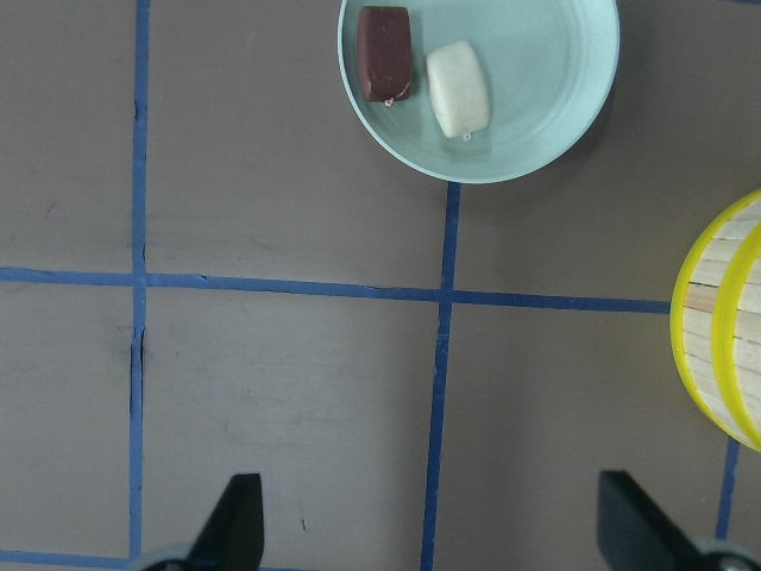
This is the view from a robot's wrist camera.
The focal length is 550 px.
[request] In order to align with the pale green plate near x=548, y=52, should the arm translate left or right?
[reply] right
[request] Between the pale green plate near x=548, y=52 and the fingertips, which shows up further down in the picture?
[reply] the fingertips
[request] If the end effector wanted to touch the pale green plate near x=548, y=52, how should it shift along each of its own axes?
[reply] right 4.3 in; up 8.1 in; forward 10.7 in
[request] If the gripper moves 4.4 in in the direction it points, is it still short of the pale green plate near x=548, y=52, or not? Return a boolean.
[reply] true
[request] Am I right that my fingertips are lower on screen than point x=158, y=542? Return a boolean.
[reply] false
